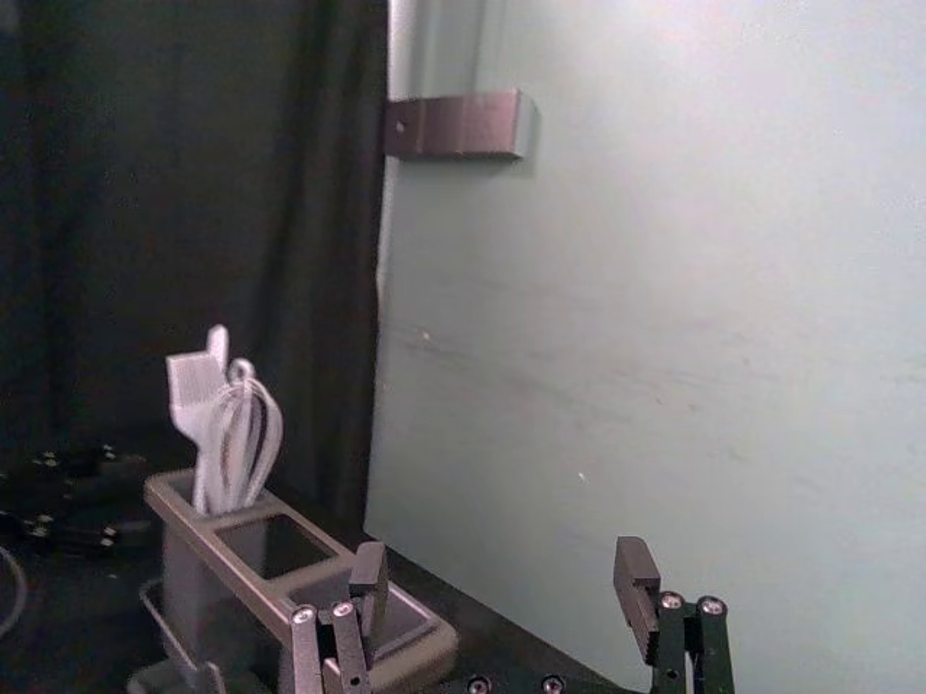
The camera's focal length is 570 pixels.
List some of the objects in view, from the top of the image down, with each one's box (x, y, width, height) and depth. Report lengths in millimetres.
- brown wall bracket: [385, 90, 152, 70]; 836 mm
- white coiled cable: [203, 359, 79, 154]; 359 mm
- grey desk organizer: [129, 470, 328, 224]; 357 mm

